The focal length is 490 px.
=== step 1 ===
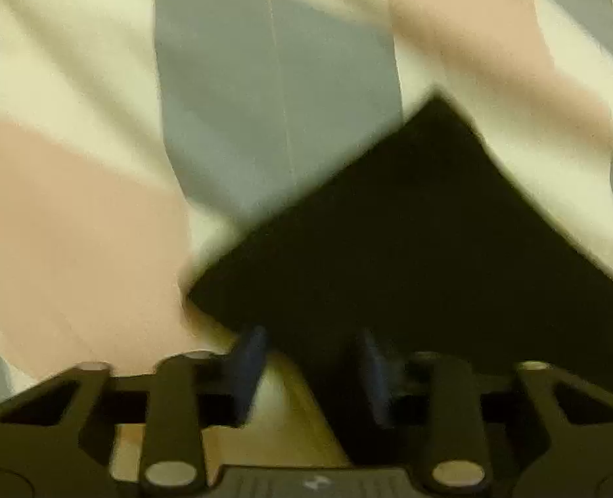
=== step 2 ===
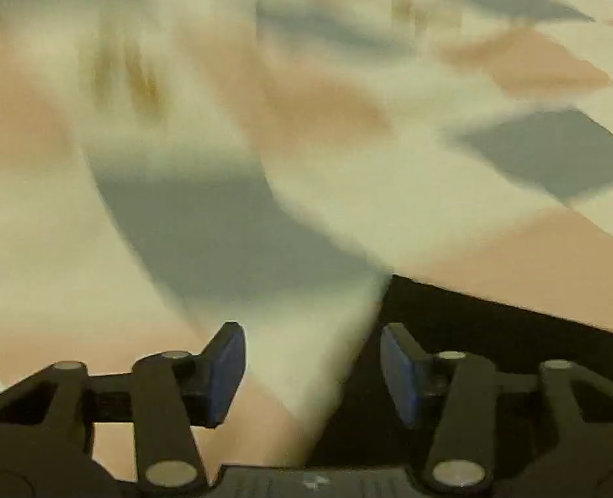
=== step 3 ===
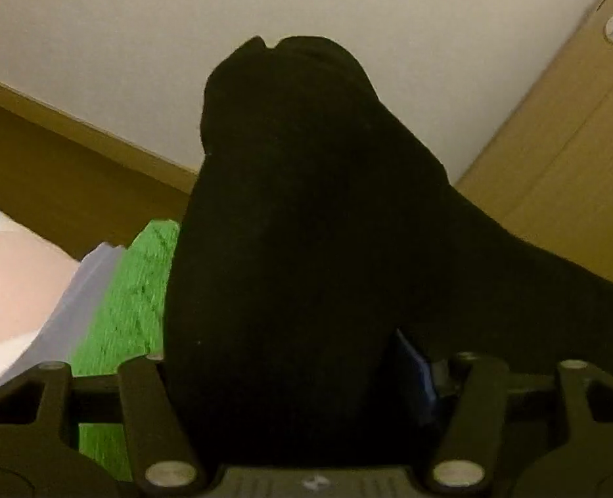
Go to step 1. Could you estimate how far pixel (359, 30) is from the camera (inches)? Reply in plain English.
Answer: The depth of pixel (359, 30) is 8.6 inches.
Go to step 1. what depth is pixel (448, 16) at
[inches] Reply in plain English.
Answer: The depth at pixel (448, 16) is 9.2 inches.
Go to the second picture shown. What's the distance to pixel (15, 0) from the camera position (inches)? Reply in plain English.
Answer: The estimated depth of pixel (15, 0) from the camera is 10.3 inches.
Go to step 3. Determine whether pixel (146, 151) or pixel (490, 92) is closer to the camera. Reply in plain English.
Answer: From the camera's viewpoint, the closer of pixel (146, 151) and pixel (490, 92) is pixel (490, 92).
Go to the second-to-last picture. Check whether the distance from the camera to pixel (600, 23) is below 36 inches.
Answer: yes
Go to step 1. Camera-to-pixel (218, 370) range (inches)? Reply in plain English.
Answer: From the lens, pixel (218, 370) is about 4.2 inches away.
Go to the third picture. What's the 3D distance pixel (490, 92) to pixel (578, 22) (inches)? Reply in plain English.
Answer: A string stretched from pixel (490, 92) to pixel (578, 22) would measure 10.3 inches.
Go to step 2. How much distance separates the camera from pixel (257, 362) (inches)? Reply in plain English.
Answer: Pixel (257, 362) sits 9.8 inches from the camera.
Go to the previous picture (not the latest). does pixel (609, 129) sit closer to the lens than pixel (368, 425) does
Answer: no
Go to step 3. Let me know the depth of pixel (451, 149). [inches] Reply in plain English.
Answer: Pixel (451, 149) lies at roughly 43.7 inches from the camera.
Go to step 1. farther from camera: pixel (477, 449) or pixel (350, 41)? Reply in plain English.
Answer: Between pixel (350, 41) and pixel (477, 449), the one that lies farther from the camera is pixel (350, 41).
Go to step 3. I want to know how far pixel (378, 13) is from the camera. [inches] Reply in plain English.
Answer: The distance from the camera to pixel (378, 13) is 35.7 inches.
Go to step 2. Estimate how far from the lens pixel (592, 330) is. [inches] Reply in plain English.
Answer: Along the camera's viewing axis, pixel (592, 330) is 9.4 inches out.
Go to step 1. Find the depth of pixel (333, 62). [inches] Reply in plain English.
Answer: Seen from the camera, pixel (333, 62) lies at a depth of 8.5 inches.
